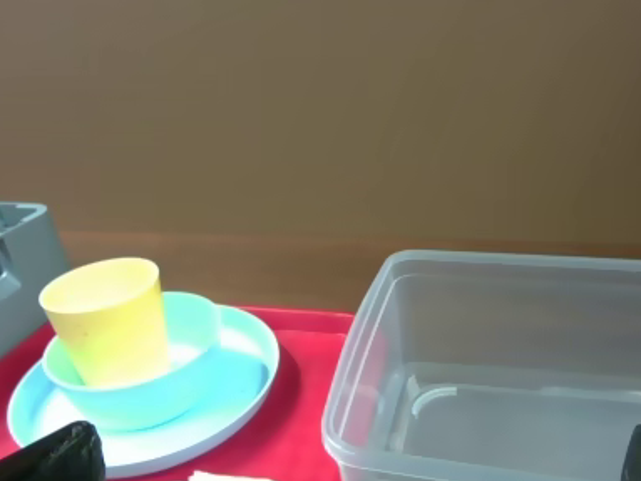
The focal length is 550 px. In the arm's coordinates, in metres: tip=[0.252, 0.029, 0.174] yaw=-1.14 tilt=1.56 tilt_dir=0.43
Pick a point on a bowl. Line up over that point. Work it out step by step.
Bowl: pixel (139, 404)
Going straight down, the gripper lands: below the picture
Error right in the picture ≈ -0.150 m
Error up in the picture ≈ 0.196 m
Picture right, in the arm's axes = (cos(yaw), sin(yaw)) = (cos(-1.14), sin(-1.14)) = (0.418, -0.909)
Picture up, in the arm's axes = (-sin(yaw), cos(yaw)) = (0.909, 0.418)
Move = error right × picture right + error up × picture up = -0.150 × (0.418, -0.909) + 0.196 × (0.909, 0.418) = (0.115, 0.218) m
Goal = tip + move = (0.252, 0.029) + (0.115, 0.218) = (0.367, 0.247) m
Distance to move = √(0.115² + 0.218²) = 0.246 m
Lined up before moving (within 0.02 m)? 0.246 ≥ 0.02, so no
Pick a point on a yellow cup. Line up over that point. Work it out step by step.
Yellow cup: pixel (102, 302)
Going straight down, the gripper lands: below the picture
Error right in the picture ≈ -0.177 m
Error up in the picture ≈ 0.235 m
Picture right, in the arm's axes = (cos(yaw), sin(yaw)) = (cos(-1.14), sin(-1.14)) = (0.418, -0.909)
Picture up, in the arm's axes = (-sin(yaw), cos(yaw)) = (0.909, 0.418)
Move = error right × picture right + error up × picture up = -0.177 × (0.418, -0.909) + 0.235 × (0.909, 0.418) = (0.140, 0.259) m
Goal = tip + move = (0.252, 0.029) + (0.140, 0.259) = (0.392, 0.288) m
Distance to move = √(0.140² + 0.259²) = 0.294 m
Lined up before moving (within 0.02 m)? 0.294 ≥ 0.02, so no
